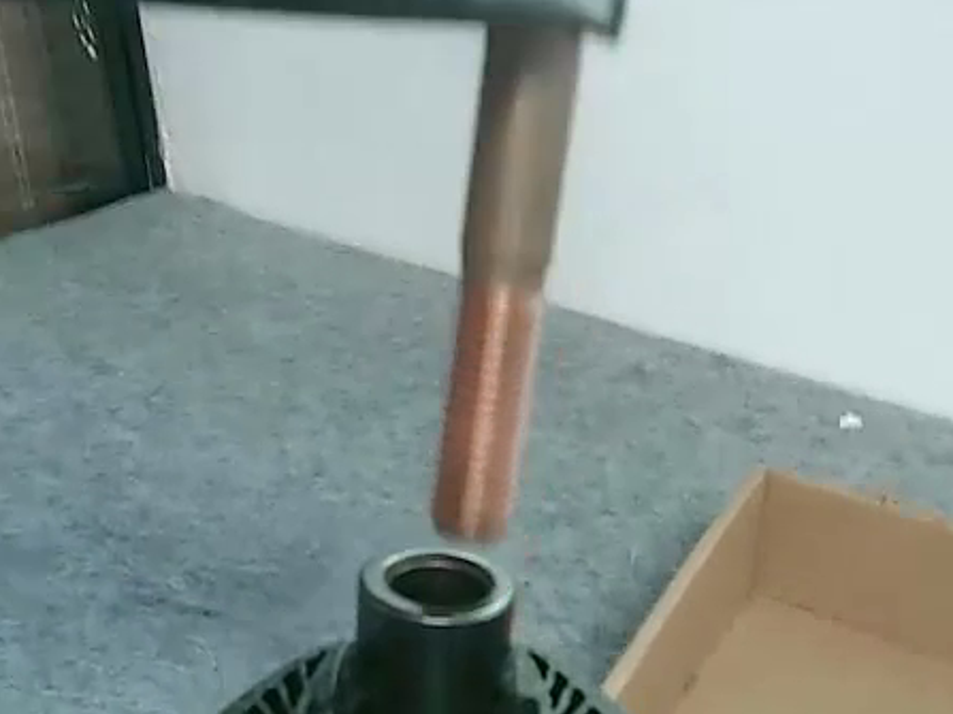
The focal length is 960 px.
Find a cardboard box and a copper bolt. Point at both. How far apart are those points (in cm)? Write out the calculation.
Cardboard box: pixel (898, 691), depth ≈ 30.0 cm
Copper bolt: pixel (529, 84), depth ≈ 9.3 cm
Difference in the image plane ≈ 16.2 cm
Depth difference = 30.0 - 9.3 = 20.7 cm
Total distance = sqrt(difference in the image plane^2 + depth difference^2) = sqrt(16.2^2 + 20.7^2) = 26.3 cm
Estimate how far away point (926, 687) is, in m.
0.301
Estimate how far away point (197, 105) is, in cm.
69.1
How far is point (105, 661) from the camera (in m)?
0.313
